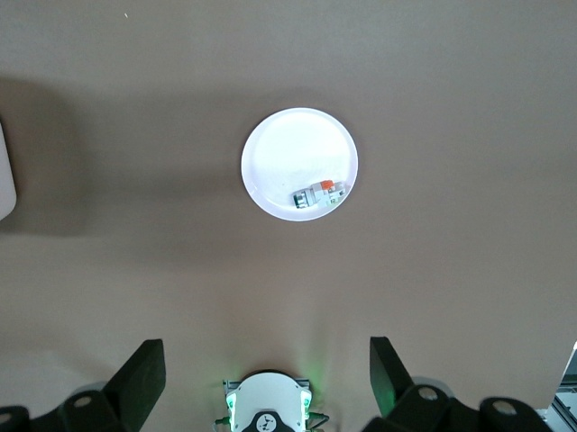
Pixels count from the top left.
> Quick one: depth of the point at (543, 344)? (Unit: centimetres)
75.9cm
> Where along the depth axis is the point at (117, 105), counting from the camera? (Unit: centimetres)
52.4cm
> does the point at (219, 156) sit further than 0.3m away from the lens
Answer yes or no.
yes
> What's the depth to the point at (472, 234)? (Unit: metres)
0.641m
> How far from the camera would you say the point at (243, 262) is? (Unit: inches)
25.3in
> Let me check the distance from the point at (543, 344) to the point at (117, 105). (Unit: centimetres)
96.1cm
